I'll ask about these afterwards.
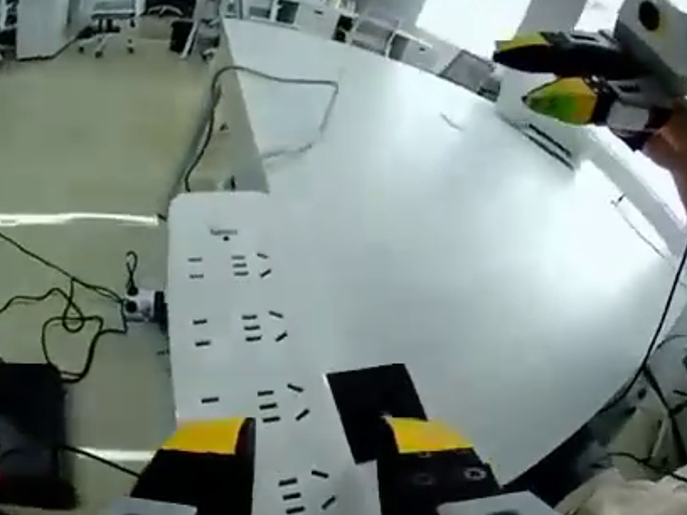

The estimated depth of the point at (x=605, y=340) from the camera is 327 millimetres.
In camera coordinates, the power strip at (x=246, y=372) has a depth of 153 millimetres.
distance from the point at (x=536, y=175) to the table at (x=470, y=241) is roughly 520 millimetres
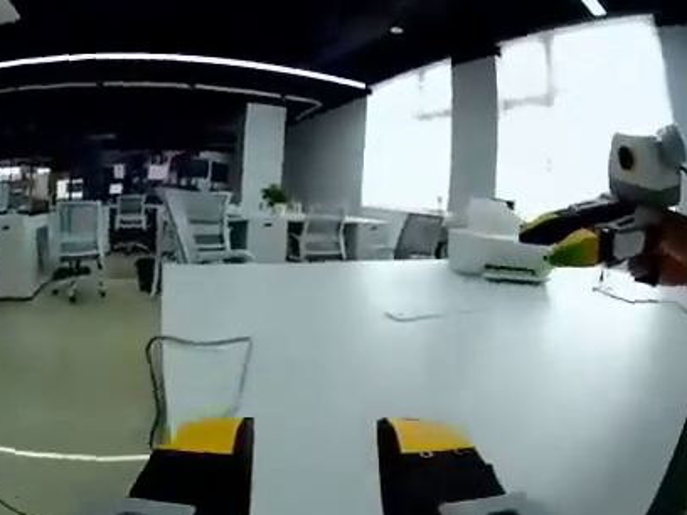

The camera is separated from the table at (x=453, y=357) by 554 millimetres.
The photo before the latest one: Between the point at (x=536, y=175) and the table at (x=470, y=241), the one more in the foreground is the table at (x=470, y=241).
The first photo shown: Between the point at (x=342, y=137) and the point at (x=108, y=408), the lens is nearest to the point at (x=342, y=137).
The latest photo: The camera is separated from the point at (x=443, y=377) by 477 millimetres.
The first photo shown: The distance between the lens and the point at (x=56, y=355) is 703 millimetres.
